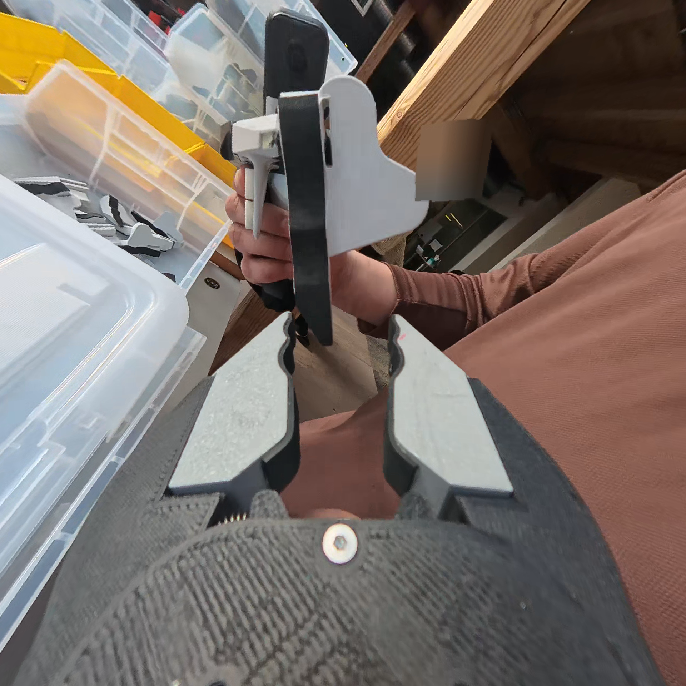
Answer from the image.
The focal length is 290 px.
point [324, 194] observed depth = 11 cm
direct distance point [561, 119]–point [324, 194] = 561 cm
point [637, 487] observed depth = 15 cm
more remote of point [253, 22] and point [499, 421] = Point [253, 22]
depth to point [561, 119] = 386 cm
point [610, 20] depth (from camera) = 233 cm
point [637, 487] ↔ point [610, 20] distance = 400 cm
